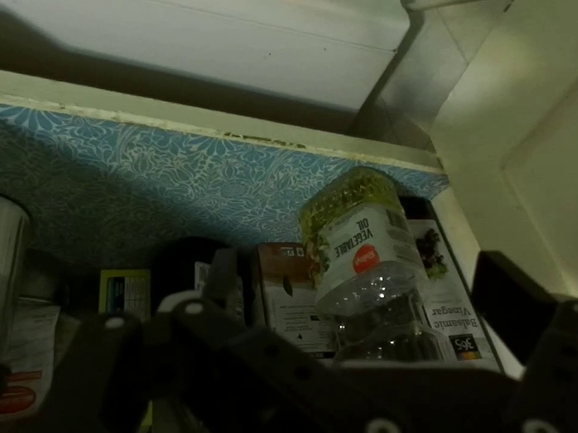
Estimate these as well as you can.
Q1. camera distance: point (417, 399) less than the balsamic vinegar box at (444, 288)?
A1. Yes.

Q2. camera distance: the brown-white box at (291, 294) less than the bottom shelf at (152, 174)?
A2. No.

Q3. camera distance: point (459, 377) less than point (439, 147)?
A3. Yes.

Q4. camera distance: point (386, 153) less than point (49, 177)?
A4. No.

